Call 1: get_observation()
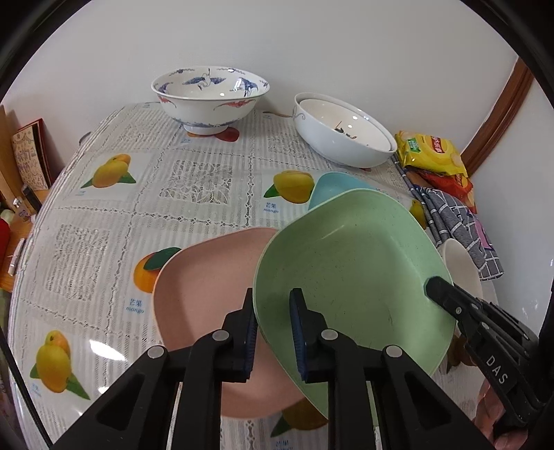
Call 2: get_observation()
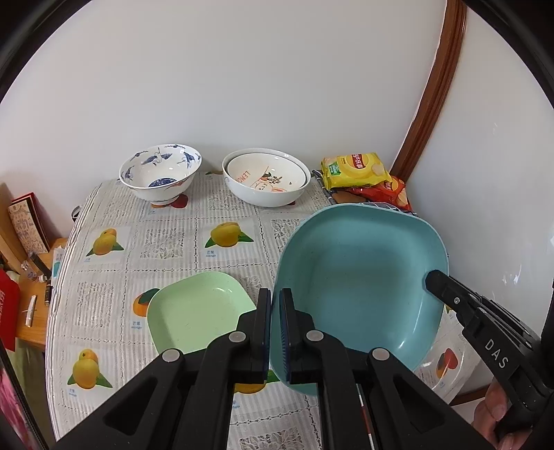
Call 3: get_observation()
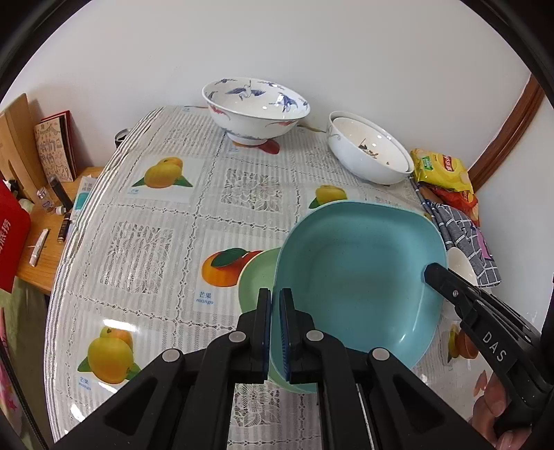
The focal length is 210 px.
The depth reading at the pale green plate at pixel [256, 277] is 19.9 centimetres.
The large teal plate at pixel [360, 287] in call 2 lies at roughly 15.6 centimetres from the camera.
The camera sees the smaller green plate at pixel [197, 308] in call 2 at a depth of 27.6 centimetres.
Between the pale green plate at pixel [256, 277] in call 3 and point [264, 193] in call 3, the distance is 12.9 centimetres.
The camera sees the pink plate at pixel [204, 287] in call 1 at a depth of 16.5 centimetres.
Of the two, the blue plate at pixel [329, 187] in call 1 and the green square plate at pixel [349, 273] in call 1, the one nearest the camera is the green square plate.
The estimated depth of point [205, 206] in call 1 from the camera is 21.6 centimetres.
